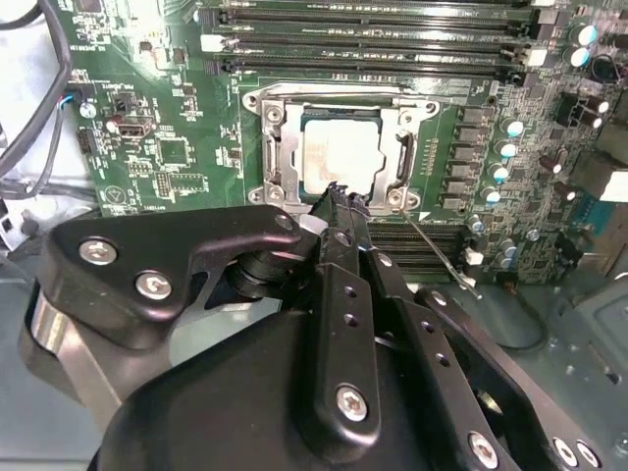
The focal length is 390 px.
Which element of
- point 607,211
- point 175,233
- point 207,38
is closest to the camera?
point 175,233

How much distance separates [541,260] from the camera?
0.258 m

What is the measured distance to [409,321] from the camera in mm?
92

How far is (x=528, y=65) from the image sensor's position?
177 millimetres

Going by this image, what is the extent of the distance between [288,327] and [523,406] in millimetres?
57

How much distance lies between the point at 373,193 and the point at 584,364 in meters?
0.145

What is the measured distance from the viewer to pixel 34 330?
0.072 m

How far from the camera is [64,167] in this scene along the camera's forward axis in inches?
9.34

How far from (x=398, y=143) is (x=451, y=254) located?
0.087 metres

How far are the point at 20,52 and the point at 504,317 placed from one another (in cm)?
31.6

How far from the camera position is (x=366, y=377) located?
0.068 m

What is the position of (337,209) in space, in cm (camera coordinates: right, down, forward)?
(0.9, -0.9, 14.5)

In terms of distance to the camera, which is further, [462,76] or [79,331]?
[462,76]

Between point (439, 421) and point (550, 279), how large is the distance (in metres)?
0.244

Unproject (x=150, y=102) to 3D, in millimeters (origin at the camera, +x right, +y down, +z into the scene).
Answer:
(-85, -69, 203)

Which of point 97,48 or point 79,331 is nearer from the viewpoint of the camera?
point 79,331

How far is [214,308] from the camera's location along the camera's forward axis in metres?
0.099

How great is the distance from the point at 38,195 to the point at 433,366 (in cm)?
27.1

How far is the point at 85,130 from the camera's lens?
0.684 ft

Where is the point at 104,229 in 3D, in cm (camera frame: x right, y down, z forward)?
(-4.0, -0.1, 7.5)

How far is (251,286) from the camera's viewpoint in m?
0.107

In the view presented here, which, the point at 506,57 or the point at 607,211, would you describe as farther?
the point at 607,211

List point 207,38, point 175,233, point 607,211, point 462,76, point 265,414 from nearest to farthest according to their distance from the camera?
1. point 265,414
2. point 175,233
3. point 207,38
4. point 462,76
5. point 607,211
